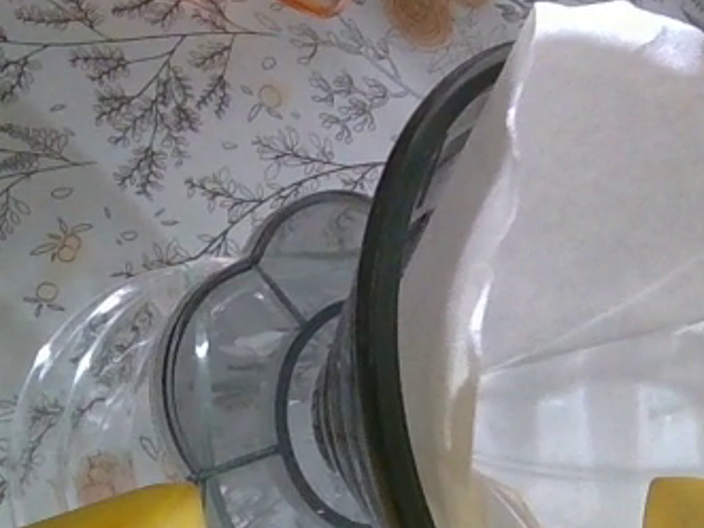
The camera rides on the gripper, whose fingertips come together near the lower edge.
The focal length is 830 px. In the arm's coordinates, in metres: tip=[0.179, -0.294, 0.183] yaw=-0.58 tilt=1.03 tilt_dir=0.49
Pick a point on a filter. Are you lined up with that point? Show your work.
Filter: pixel (660, 256)
Spot straight below the gripper: (427, 517)
Gap right in the image ≈ 0.062 m
Gap up in the image ≈ 0.048 m
Image right, in the arm's axes = (cos(yaw), sin(yaw)) = (cos(-0.58), sin(-0.58)) = (0.836, -0.548)
Image up, in the arm's axes = (-sin(yaw), cos(yaw)) = (0.548, 0.836)
Move = gap right × image right + gap up × image up = 0.062 × (0.836, -0.548) + 0.048 × (0.548, 0.836) = (0.078, 0.006) m
Goal = tip + move = (0.179, -0.294) + (0.078, 0.006) = (0.257, -0.288) m
Distance to move = √(0.078² + 0.006²) = 0.078 m
Lined up (within 0.02 m)? 0.078 ≥ 0.02, so no
